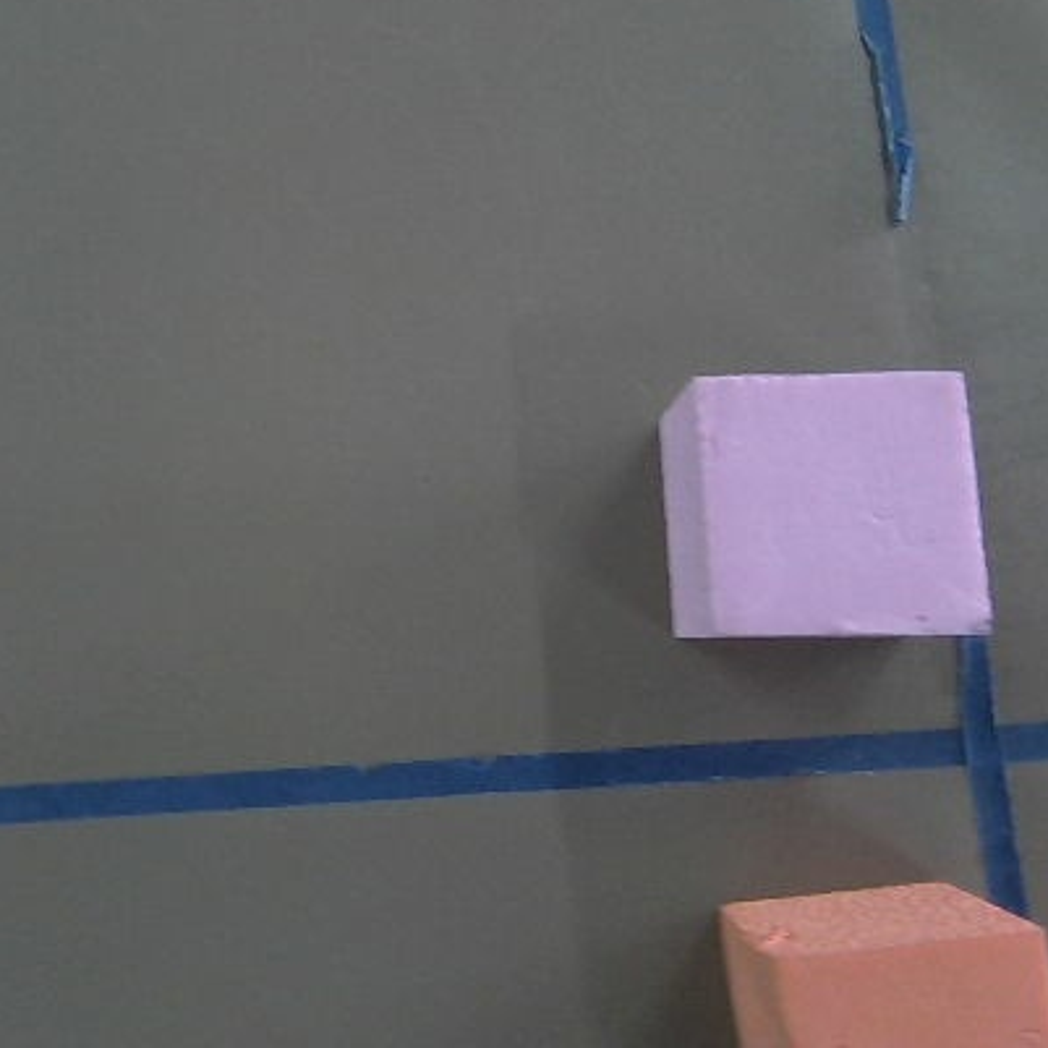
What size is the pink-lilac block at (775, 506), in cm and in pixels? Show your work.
True size ≈ 7.8 cm
Edge pixels: (666, 510), (977, 501)
Size in the image = √((977 − 666)² + (510 − 501)²) = 311 px
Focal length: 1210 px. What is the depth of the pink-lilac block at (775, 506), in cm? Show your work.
Depth = focal length × true size / size in the image = 1210 × 7.8 / 311 = 30.3 cm
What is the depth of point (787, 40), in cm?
37.7
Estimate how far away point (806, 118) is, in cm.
37.3
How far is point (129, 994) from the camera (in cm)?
33.6
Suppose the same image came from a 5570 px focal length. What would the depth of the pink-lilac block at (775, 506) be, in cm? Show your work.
Depth = focal length × true size / size in the image = 5570 × 7.8 / 311 = 139.7 cm
